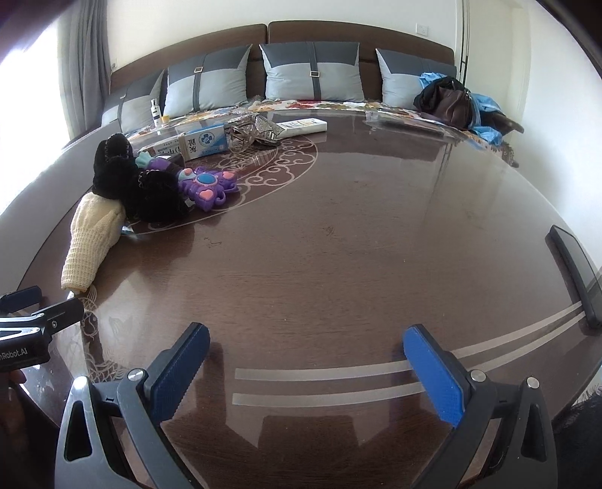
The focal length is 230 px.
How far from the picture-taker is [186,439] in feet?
0.242

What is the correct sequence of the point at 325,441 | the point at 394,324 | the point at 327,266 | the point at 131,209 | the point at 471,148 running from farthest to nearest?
the point at 471,148 → the point at 131,209 → the point at 327,266 → the point at 394,324 → the point at 325,441

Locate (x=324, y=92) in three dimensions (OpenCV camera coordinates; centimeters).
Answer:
(10.4, -88.7, 100.8)

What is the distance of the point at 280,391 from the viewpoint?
3.76 inches

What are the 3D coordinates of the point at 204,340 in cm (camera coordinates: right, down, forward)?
(-5.0, 4.1, 10.2)

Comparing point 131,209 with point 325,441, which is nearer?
point 325,441

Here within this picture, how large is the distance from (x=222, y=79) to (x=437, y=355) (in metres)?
1.440

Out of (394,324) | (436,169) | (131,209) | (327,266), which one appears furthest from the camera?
(436,169)

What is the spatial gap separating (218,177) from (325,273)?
14.2 centimetres

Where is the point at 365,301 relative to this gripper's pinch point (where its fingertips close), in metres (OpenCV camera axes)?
(0.034, -0.012, 0.000)

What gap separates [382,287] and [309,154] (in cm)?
21.6

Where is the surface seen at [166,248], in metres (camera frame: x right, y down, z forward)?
(-0.111, -0.008, 0.163)

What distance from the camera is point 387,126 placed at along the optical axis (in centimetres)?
41.3

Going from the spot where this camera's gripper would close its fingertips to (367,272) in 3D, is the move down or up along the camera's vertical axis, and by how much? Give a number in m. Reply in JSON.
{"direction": "up", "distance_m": 0.028}

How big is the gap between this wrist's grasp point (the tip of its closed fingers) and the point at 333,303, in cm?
1.8

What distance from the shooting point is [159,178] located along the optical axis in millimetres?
162

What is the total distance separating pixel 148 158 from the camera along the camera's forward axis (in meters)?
0.192

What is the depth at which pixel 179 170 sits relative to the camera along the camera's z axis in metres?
0.195

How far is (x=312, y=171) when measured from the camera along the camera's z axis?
0.244 m

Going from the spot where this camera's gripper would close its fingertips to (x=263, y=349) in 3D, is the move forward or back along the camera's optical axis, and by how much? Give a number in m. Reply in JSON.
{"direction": "back", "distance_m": 0.019}

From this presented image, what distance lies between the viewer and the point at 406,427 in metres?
0.079

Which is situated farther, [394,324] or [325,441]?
[394,324]

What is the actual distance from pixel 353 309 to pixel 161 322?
0.115 metres

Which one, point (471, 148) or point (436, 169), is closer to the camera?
point (436, 169)

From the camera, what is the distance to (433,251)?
158 mm

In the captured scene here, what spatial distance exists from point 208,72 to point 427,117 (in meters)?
1.219
